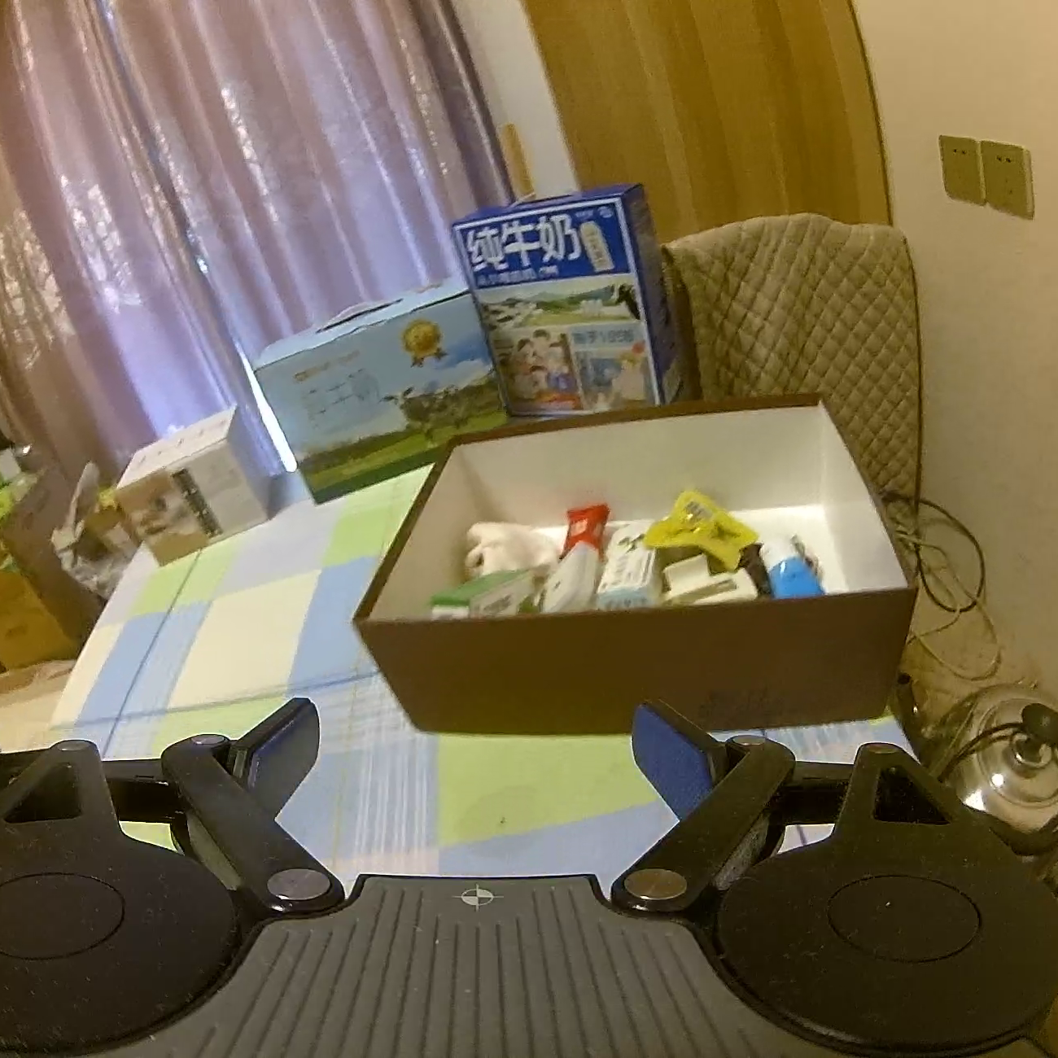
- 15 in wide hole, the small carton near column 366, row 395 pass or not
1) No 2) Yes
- 2) Yes
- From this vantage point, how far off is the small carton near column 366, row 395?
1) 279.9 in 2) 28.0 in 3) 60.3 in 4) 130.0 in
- 2) 28.0 in
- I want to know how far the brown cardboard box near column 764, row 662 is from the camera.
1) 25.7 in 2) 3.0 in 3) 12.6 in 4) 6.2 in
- 3) 12.6 in
